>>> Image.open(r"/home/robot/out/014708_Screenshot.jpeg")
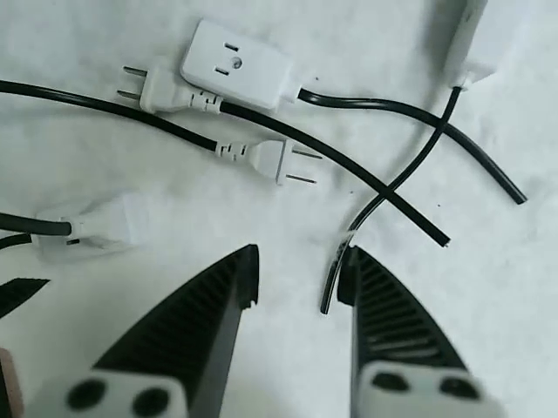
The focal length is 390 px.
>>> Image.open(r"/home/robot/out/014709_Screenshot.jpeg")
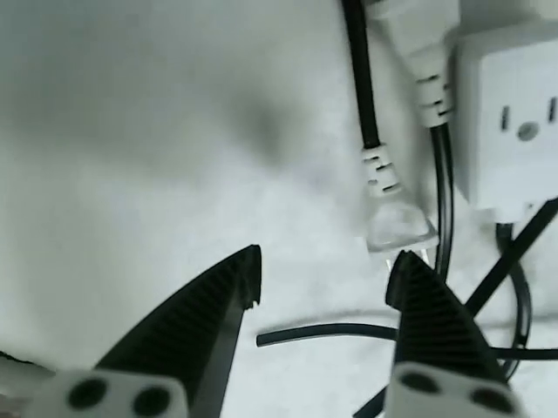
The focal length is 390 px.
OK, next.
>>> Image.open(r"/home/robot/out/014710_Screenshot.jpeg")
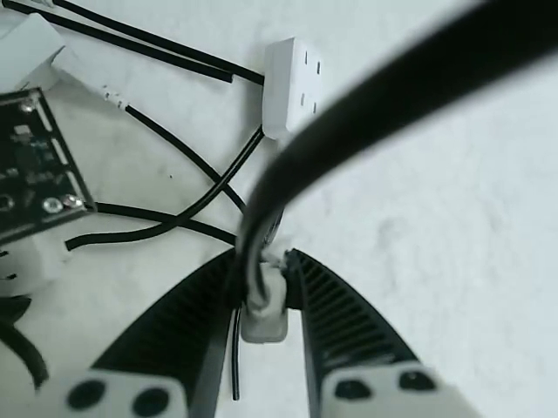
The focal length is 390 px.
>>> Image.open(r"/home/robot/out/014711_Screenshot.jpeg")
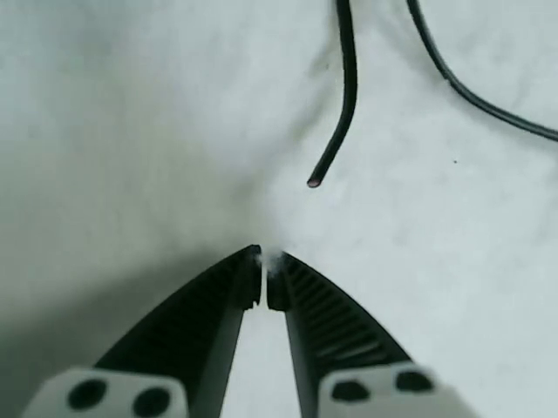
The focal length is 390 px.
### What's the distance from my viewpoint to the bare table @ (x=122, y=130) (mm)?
126

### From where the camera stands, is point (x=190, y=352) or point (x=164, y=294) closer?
point (x=190, y=352)

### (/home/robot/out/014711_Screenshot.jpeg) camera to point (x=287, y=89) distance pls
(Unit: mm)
138

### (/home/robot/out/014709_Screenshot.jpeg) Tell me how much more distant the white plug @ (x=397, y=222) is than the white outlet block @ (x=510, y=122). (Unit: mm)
26

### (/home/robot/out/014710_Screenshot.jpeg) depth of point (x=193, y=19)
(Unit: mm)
225

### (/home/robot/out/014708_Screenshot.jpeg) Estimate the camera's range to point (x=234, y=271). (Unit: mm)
122

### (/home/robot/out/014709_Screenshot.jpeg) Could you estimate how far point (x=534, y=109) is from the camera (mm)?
103

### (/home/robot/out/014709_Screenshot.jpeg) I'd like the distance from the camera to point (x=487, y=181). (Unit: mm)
114

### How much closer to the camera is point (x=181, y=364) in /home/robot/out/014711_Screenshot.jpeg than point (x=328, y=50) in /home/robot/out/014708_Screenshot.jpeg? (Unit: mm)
116

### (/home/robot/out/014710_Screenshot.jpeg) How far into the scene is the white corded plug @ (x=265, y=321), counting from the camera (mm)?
125

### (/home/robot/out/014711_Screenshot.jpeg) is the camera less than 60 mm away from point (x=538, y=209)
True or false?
false

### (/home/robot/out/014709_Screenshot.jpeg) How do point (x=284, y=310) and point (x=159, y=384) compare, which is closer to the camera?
point (x=159, y=384)

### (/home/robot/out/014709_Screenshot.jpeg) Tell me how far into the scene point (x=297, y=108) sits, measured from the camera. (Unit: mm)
127

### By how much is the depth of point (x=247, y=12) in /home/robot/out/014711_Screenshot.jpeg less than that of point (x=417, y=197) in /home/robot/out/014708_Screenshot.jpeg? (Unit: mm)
66

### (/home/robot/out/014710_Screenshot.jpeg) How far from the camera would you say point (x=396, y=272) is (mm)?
216

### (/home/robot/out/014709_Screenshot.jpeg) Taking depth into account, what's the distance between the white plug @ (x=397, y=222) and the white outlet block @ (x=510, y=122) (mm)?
44

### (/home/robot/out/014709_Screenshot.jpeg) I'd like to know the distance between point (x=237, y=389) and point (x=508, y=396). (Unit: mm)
146

